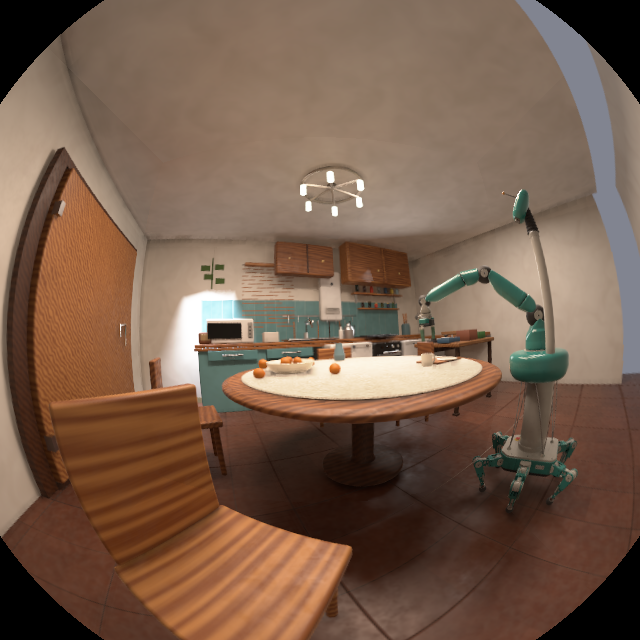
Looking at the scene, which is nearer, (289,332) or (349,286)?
(289,332)

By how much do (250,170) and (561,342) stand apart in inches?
188.80

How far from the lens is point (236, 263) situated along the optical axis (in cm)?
370.3

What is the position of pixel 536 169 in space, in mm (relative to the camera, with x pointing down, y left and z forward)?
(-1771, -2548, 1452)

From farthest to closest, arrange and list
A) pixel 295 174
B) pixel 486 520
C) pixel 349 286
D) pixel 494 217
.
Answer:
pixel 349 286 > pixel 494 217 > pixel 295 174 > pixel 486 520

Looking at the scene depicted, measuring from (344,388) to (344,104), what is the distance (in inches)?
78.22

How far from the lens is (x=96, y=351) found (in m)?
1.405

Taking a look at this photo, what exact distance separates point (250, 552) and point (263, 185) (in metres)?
2.939

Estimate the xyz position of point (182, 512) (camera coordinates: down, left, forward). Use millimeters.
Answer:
(516, 368, 392)

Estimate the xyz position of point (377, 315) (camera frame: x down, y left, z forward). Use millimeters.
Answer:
(-94, -1198, 4749)

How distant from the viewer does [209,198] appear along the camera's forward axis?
239.7 centimetres

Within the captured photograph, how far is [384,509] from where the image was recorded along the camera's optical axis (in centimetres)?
95.0

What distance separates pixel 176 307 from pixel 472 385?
3.853 m

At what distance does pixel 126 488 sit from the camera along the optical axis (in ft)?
0.930

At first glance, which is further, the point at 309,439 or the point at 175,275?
the point at 175,275

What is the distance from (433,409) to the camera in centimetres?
63.8

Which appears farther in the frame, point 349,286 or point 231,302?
point 349,286

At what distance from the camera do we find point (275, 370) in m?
1.379

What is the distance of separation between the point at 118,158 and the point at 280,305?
3.273m

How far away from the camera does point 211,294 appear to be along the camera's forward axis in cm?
349.8

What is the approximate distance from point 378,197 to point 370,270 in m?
1.665

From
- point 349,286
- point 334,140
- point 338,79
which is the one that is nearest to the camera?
point 338,79

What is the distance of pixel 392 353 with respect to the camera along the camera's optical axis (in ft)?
12.185
